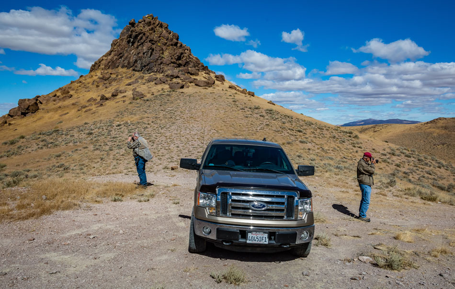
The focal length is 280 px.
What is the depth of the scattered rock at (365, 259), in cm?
458.6
